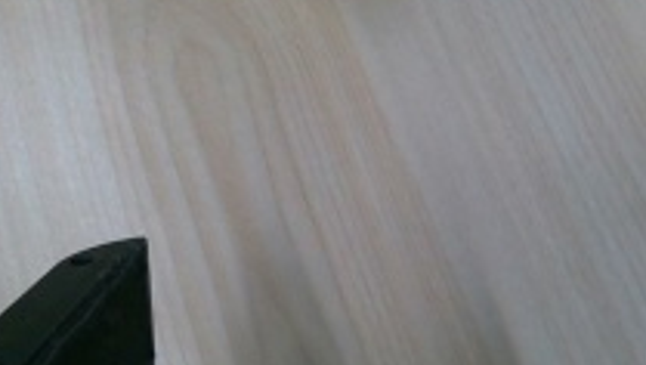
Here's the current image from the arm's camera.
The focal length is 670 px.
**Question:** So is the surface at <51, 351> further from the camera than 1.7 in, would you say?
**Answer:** Yes.

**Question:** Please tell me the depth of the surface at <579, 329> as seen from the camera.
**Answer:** 5.4 in.

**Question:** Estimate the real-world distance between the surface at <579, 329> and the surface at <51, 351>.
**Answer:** 4.2 in.

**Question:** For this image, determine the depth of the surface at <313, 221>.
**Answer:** 5.7 in.

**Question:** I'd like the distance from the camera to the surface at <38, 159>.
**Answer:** 6.0 in.

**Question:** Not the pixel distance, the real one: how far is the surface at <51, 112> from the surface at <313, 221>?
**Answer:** 2.5 in.

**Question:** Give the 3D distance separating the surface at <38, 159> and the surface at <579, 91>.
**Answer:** 4.8 in.

